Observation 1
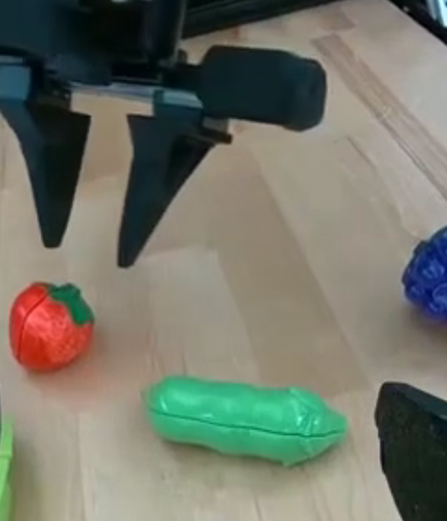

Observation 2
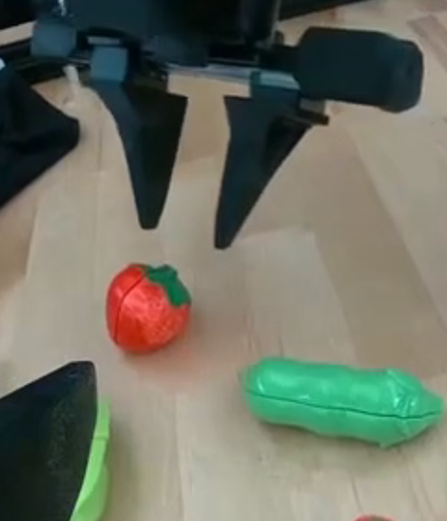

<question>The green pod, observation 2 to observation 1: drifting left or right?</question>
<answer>Left</answer>
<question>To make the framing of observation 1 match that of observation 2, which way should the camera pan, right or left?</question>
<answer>Left</answer>
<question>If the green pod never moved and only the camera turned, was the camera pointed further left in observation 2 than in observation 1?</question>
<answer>Yes</answer>
